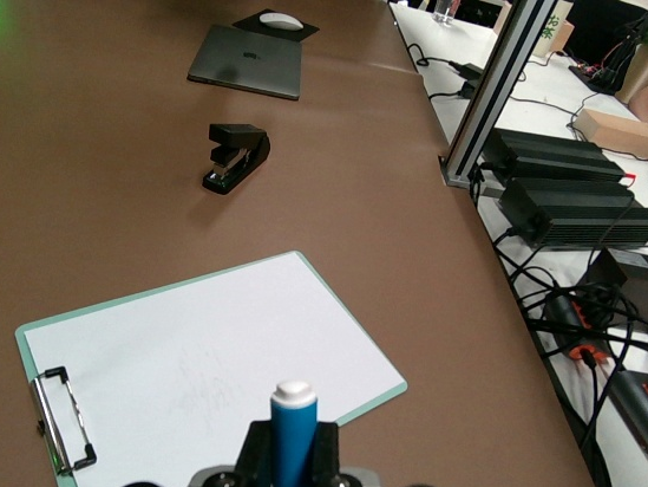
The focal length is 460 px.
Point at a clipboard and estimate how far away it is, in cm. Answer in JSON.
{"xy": [175, 365], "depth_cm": 42.0}
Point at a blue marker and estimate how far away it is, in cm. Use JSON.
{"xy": [293, 401], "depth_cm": 14.7}
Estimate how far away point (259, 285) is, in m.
0.52
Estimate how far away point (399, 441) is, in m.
0.42
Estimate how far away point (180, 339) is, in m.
0.44
